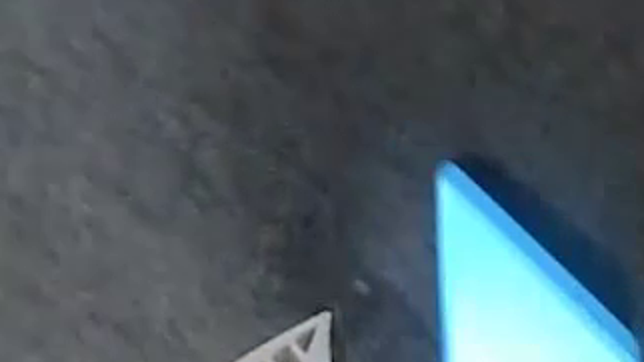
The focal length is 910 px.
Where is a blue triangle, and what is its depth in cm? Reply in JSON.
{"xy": [539, 355], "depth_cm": 10.9}
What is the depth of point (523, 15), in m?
0.103
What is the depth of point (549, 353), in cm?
10.8
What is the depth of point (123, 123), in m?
0.112
